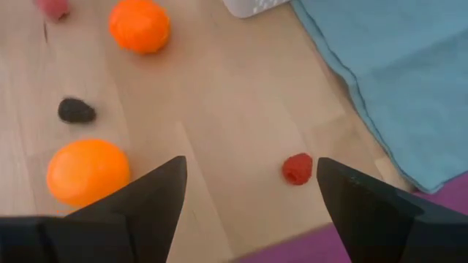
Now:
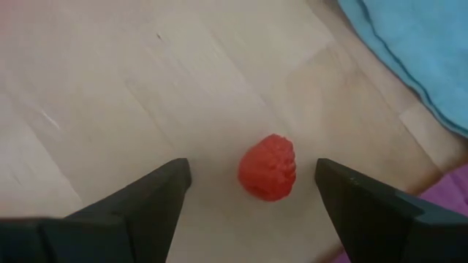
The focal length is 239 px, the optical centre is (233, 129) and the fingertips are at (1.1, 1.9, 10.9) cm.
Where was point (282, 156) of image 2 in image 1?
[306, 163]
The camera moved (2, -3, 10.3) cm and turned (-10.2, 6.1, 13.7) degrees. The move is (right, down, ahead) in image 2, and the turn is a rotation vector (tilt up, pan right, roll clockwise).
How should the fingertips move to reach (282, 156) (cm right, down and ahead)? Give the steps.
Match in image 1: (306, 163)
Lens distortion: small
With the camera's turn undone = (306, 163) rotated by (10.2, -6.1, -13.7) degrees = (280, 106)
Disparity in y = 106 - 156 = -50 px
Pixels from centre = 106 - 129 = -23 px
Depth = (focal length · move down - pixels from centre · move ahead) / disparity = (239 · (-3) - (-23) · 10.3) / (-50) = (-717 - (-236.9)) / (-50) = -480.1 / (-50) = 9.6 cm
Right of the camera = (x - centre x) · depth / focal length = (282 - 233) · 9.6 / 239 = 2.0 cm
Down from the camera = (y - centre y) · depth / focal length = (156 - 129) · 9.6 / 239 = 1.1 cm
From the fingertips = (right, down, depth) - fingertips = (2.0, 1.1, 9.6) - (1.1, 1.9, 10.9) = (0.9, -0.8, -1.3) cm
Would closing now pinch that exact spot? maybe
